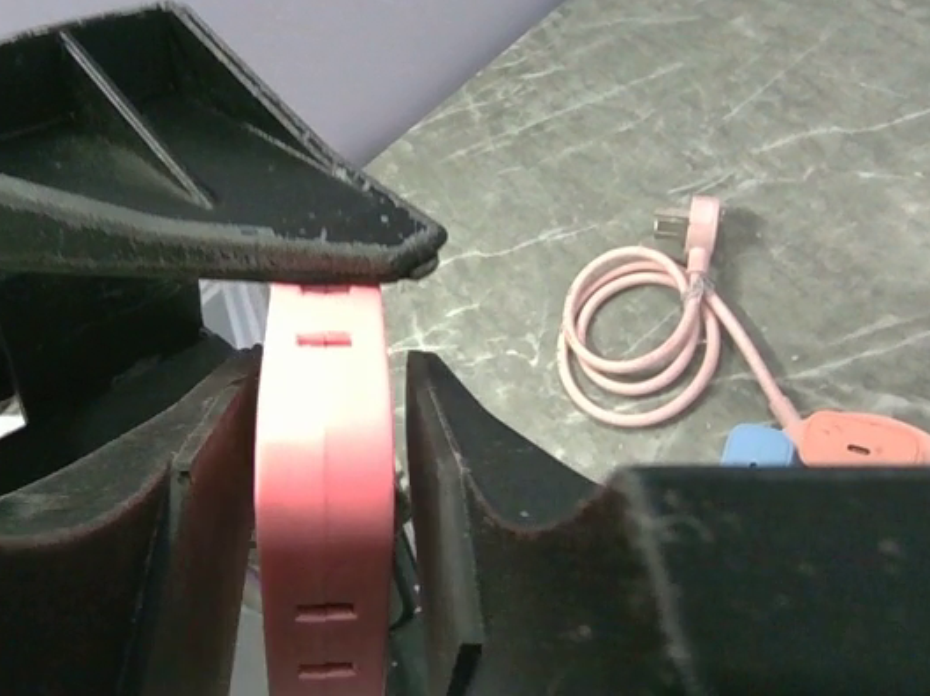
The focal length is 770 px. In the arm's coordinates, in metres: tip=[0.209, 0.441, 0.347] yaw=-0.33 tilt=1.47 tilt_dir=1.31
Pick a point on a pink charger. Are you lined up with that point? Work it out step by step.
Pink charger: at (324, 422)
Spot straight below the gripper: (337, 366)
Gap right in the image ≈ 0.026 m
Gap up in the image ≈ -0.029 m
Image right, in the arm's axes = (cos(yaw), sin(yaw)) = (cos(-0.33), sin(-0.33)) = (0.946, -0.324)
Image up, in the arm's axes = (-sin(yaw), cos(yaw)) = (0.324, 0.946)
Move = gap right × image right + gap up × image up = 0.026 × (0.946, -0.324) + (-0.029) × (0.324, 0.946) = (0.015, -0.036) m
Goal = tip + move = (0.209, 0.441) + (0.015, -0.036) = (0.224, 0.405) m
Distance to move = √(0.015² + (-0.036)²) = 0.039 m
Lined up (within 0.02 m)? 0.039 ≥ 0.02, so no
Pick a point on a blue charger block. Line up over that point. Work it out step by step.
Blue charger block: at (755, 436)
Spot straight below the gripper: (337, 366)
Gap right in the image ≈ 0.031 m
Gap up in the image ≈ 0.057 m (measured in the arm's xy plane; from this camera angle, the point appears below the landing spot)
Image right, in the arm's axes = (cos(yaw), sin(yaw)) = (cos(-0.33), sin(-0.33)) = (0.946, -0.324)
Image up, in the arm's axes = (-sin(yaw), cos(yaw)) = (0.324, 0.946)
Move = gap right × image right + gap up × image up = 0.031 × (0.946, -0.324) + 0.057 × (0.324, 0.946) = (0.048, 0.044) m
Goal = tip + move = (0.209, 0.441) + (0.048, 0.044) = (0.257, 0.485) m
Distance to move = √(0.048² + 0.044²) = 0.065 m
Lined up before the move (within 0.02 m)? 0.065 ≥ 0.02, so no
